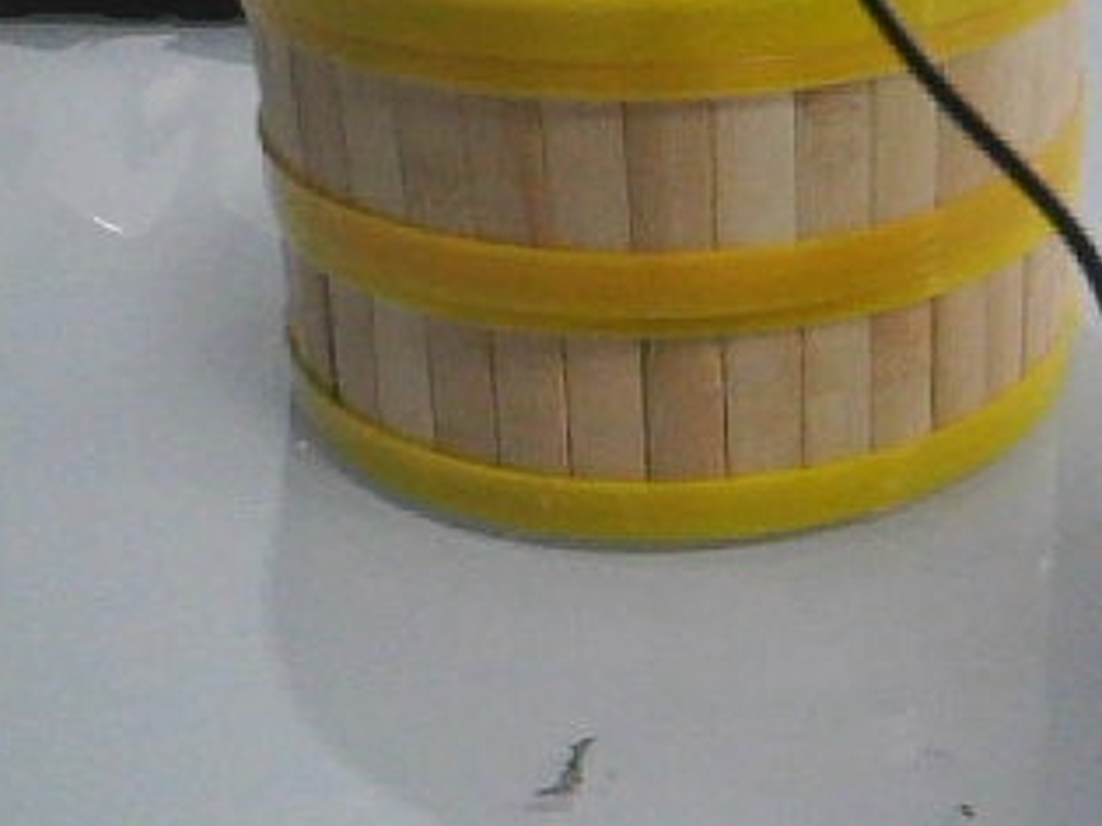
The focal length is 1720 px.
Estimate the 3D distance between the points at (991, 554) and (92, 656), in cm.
20.1
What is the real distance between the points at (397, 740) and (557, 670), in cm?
3.7
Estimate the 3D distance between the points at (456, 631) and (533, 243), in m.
0.087
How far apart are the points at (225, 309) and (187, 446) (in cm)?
8.1
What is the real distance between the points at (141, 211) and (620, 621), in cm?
29.0
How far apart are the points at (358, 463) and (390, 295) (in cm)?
5.5
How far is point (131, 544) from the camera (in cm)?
41.0
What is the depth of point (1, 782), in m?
0.335
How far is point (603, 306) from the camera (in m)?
0.374
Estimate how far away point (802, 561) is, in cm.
40.4
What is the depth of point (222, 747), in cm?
34.6
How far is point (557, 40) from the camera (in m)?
0.349
